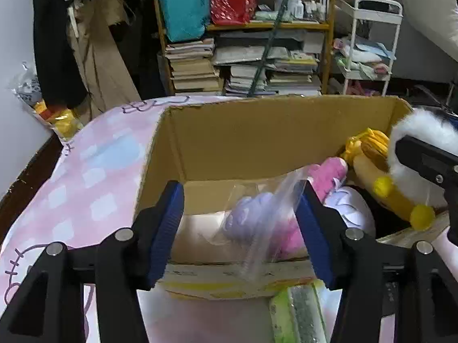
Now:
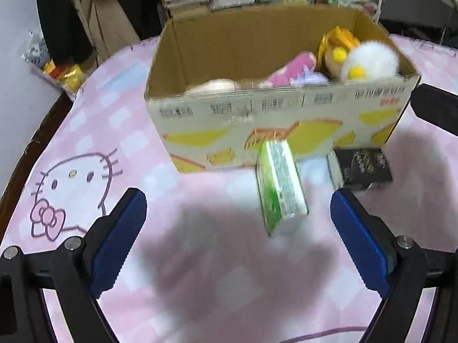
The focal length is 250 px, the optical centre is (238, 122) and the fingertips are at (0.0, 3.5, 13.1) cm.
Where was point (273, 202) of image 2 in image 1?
out of view
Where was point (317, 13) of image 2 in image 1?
[348, 107]
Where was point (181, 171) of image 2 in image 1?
[180, 299]
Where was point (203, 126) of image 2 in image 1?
[208, 281]
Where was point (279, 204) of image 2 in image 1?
out of view
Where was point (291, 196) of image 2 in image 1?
out of view
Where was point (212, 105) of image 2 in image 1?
[222, 271]
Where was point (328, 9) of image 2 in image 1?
[359, 99]
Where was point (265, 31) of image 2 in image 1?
[286, 126]
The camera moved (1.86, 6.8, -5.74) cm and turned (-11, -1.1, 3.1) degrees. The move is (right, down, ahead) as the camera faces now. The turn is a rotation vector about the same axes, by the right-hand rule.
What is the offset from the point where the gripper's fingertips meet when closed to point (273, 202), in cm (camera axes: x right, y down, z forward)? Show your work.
Same point in image 1: out of view, so can't triangulate
Depth ≈ 19.2 cm
Right of the camera ≈ 2.8 cm
Down from the camera ≈ 6.4 cm
Offset = (right, down, depth) − fingertips = (2.8, 6.4, 19.2) − (0.0, 3.5, 13.1) = (2.8, 2.9, 6.1) cm
Between the fingers? no
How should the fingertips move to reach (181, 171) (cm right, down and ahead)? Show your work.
Same point in image 1: (180, 299)
Lens distortion: too large to triangulate
Depth ≈ 25.6 cm
Right of the camera ≈ -6.0 cm
Down from the camera ≈ 5.2 cm
Offset = (right, down, depth) − fingertips = (-6.0, 5.2, 25.6) − (0.0, 3.5, 13.1) = (-6.0, 1.7, 12.5) cm
Between the fingers? no
